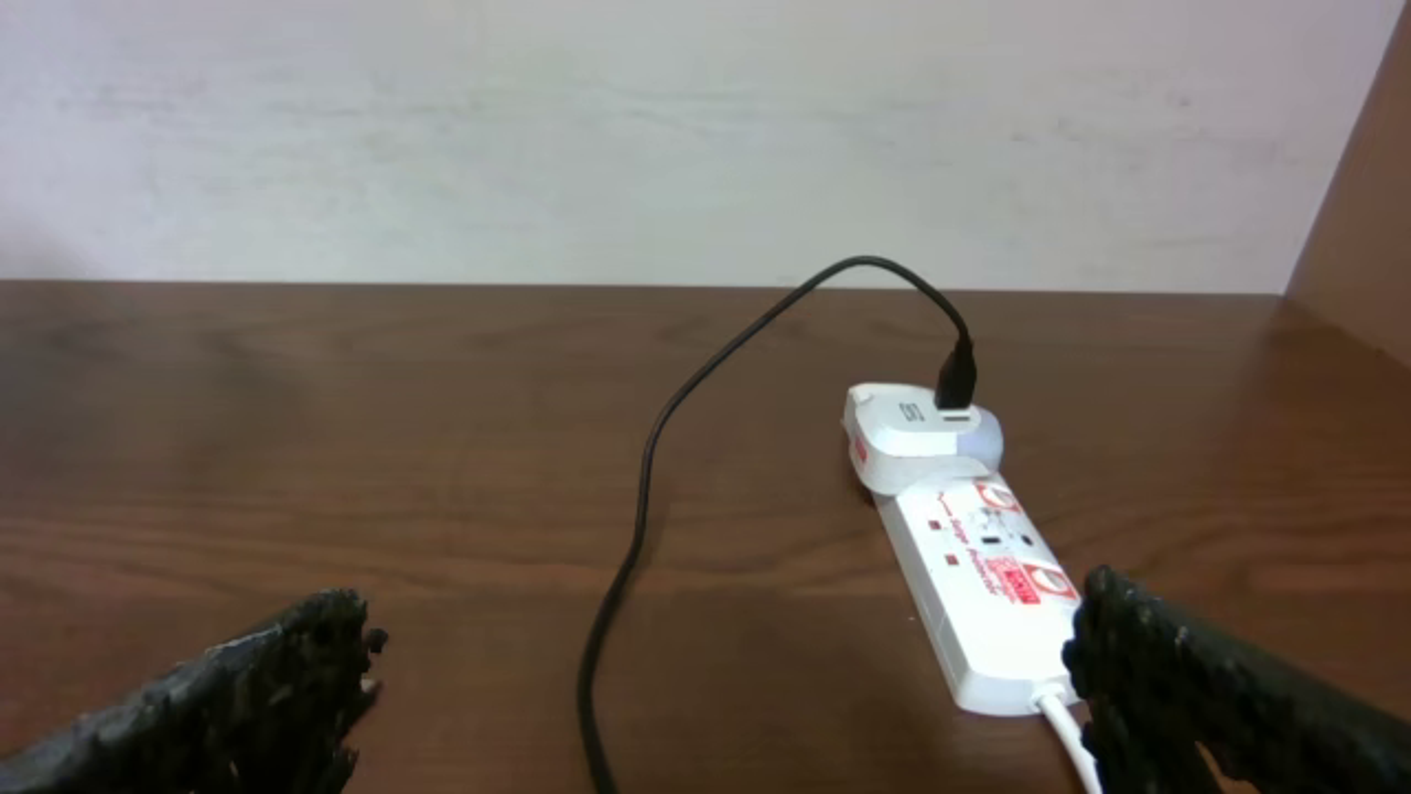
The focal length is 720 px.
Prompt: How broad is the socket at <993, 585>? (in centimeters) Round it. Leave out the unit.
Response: 6

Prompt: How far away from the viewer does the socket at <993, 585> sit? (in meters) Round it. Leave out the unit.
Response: 0.29

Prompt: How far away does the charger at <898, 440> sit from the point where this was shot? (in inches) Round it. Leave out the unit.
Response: 14

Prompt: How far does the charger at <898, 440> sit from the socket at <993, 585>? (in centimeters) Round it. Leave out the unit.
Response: 8

